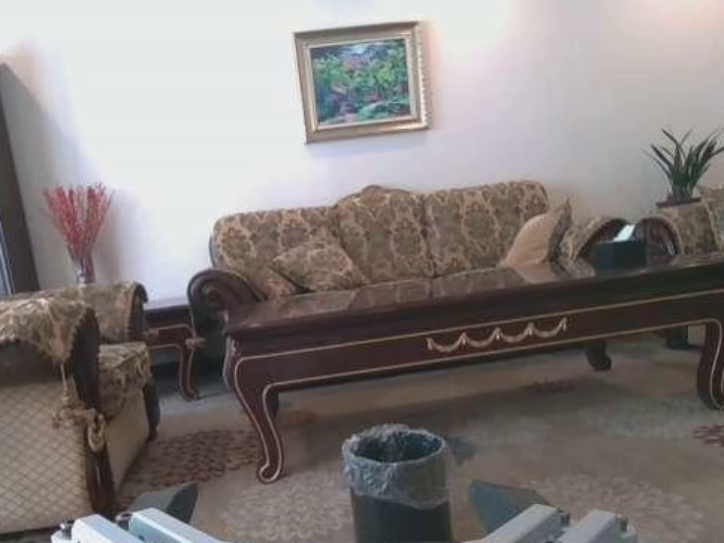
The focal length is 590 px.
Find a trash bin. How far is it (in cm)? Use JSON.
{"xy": [410, 480], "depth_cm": 118.5}
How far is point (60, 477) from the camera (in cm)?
157.9
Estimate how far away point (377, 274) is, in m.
3.467
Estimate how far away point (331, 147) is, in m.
3.703
